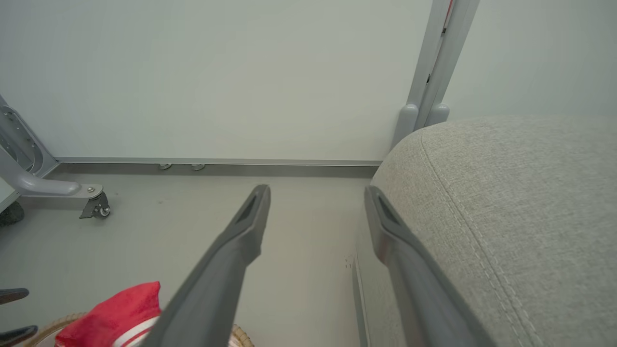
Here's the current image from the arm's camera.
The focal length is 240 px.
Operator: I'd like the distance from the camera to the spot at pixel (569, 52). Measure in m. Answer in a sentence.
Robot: The range from the camera to the spot at pixel (569, 52) is 0.435 metres.
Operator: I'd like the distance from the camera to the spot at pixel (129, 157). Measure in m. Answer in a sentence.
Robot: The range from the camera to the spot at pixel (129, 157) is 0.624 metres.
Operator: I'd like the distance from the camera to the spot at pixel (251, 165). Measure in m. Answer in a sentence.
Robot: The range from the camera to the spot at pixel (251, 165) is 0.693 metres.
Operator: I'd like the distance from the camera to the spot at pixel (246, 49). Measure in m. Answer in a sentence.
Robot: The range from the camera to the spot at pixel (246, 49) is 0.457 metres.
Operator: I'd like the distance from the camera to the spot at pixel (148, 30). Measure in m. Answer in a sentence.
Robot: The range from the camera to the spot at pixel (148, 30) is 0.437 metres.
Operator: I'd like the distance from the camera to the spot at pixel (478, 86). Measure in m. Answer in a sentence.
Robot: The range from the camera to the spot at pixel (478, 86) is 0.484 metres.
